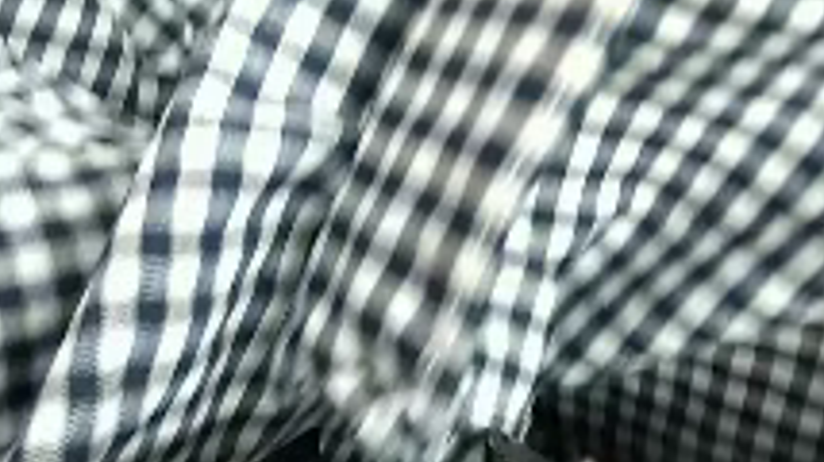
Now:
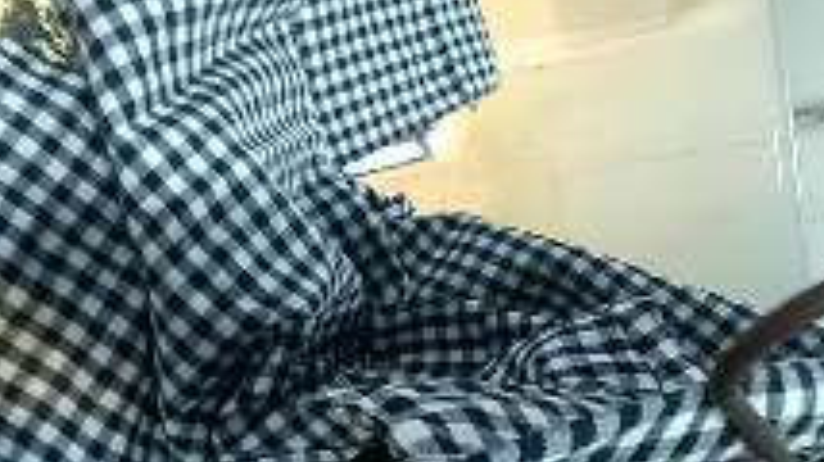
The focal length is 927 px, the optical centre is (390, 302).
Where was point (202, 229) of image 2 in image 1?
out of view
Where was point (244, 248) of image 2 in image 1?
out of view
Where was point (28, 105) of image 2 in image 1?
out of view
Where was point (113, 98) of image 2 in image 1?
out of view
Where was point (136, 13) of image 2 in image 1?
out of view
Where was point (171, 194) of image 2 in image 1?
out of view
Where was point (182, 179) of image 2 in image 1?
out of view
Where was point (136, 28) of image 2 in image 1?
out of view
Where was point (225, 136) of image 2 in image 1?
out of view
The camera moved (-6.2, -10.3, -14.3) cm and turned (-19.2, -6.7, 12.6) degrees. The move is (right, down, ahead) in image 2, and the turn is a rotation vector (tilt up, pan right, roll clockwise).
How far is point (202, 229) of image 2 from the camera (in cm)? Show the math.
In image 1: out of view, so can't triangulate
Depth ≈ 29.1 cm
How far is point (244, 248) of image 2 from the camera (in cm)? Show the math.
In image 1: out of view, so can't triangulate
Depth ≈ 29.7 cm
